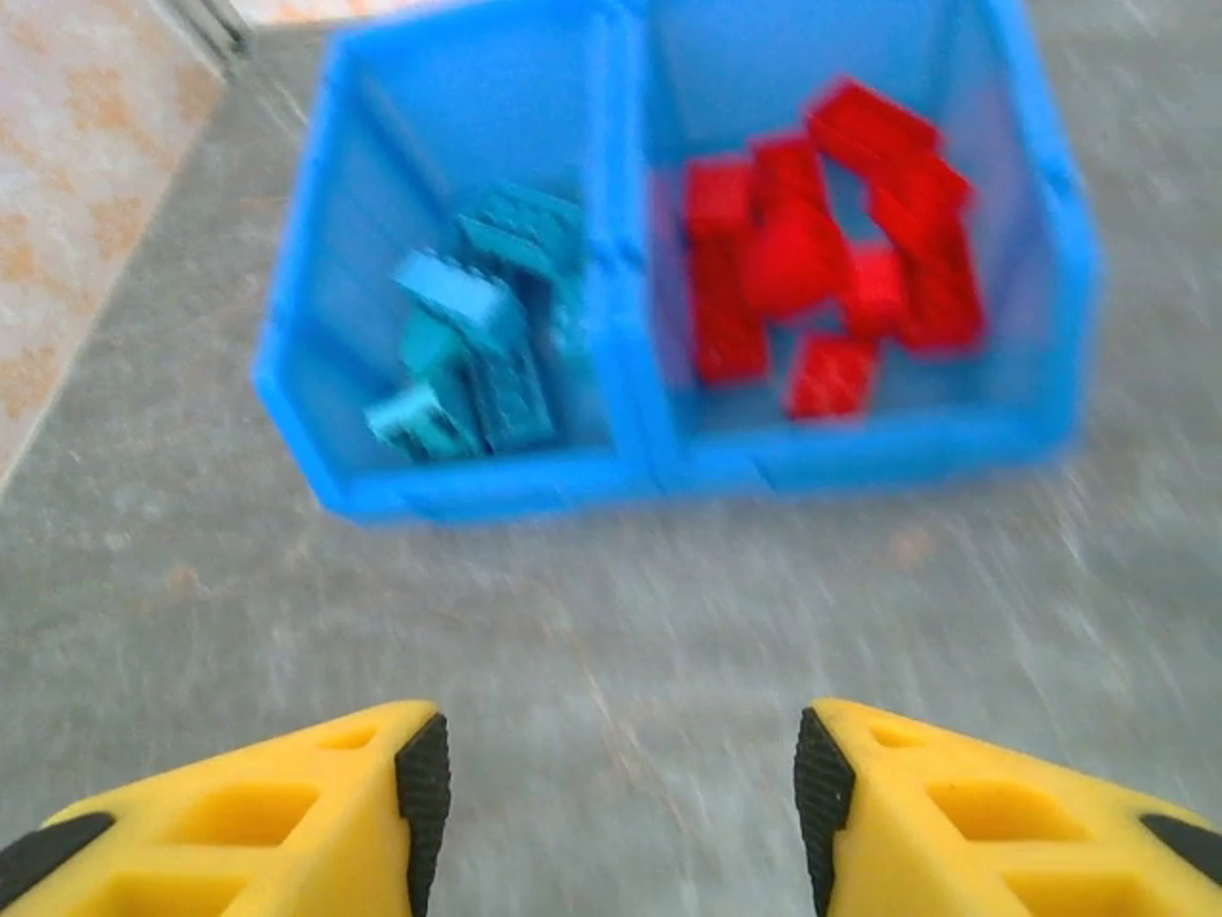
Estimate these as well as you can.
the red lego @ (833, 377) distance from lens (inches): 13.0
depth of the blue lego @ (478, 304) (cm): 35.1
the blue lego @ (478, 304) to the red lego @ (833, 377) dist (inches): 6.5
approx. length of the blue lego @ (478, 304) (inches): 2.8
